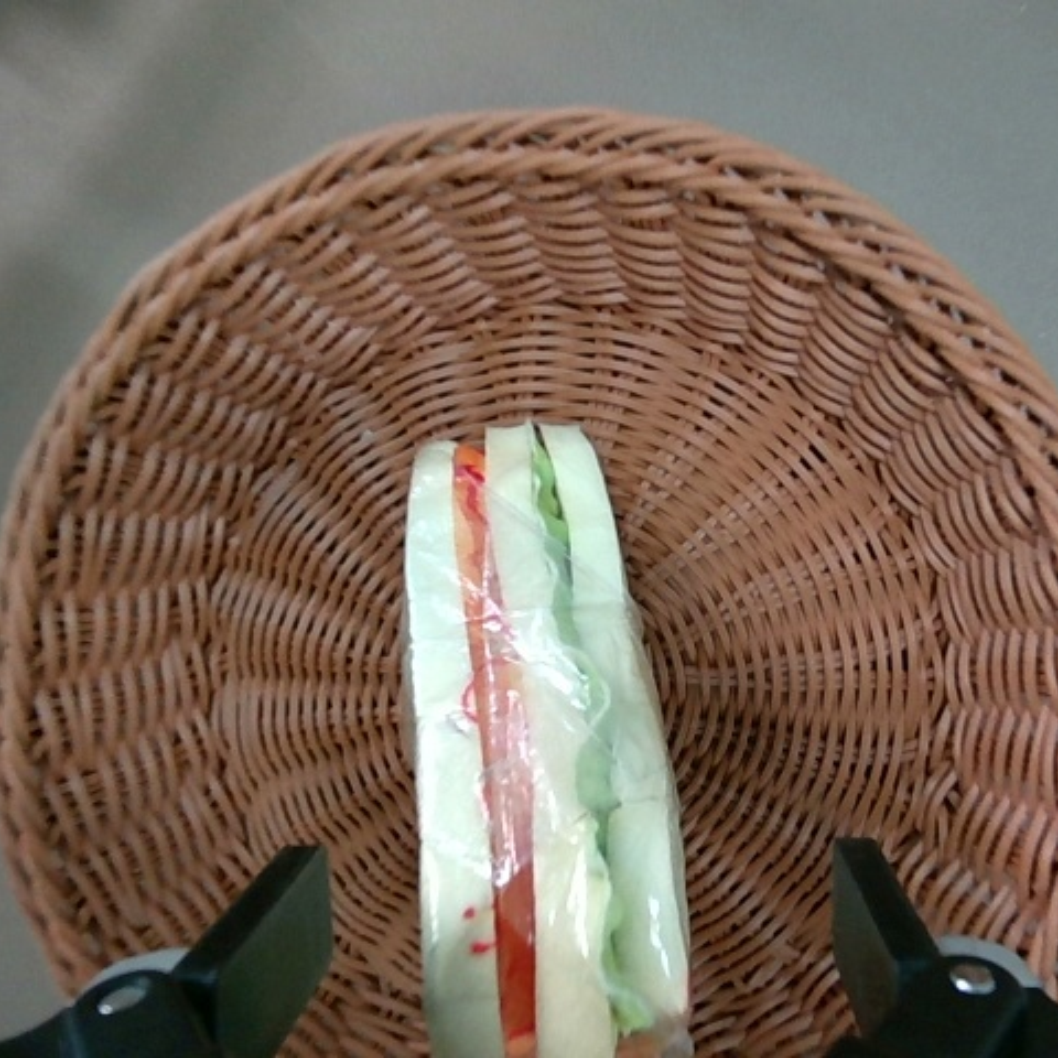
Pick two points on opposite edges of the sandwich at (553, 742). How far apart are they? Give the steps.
True size ≈ 4.9 cm
Edges: (418, 749), (662, 737)
Apparent size = √((662 − 418)² + (749 − 737)²) = 244 px
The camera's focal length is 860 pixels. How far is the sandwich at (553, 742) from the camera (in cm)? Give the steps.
Depth = focal length × true size ÷ apparent size = 860 × 4.9 ÷ 244 = 17.3 cm
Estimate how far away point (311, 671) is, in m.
0.260
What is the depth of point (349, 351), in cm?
25.2
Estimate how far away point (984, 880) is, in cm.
21.9
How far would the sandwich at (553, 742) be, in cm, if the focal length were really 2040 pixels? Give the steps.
Depth = focal length × true size ÷ apparent size = 2040 × 4.9 ÷ 244 = 41.0 cm
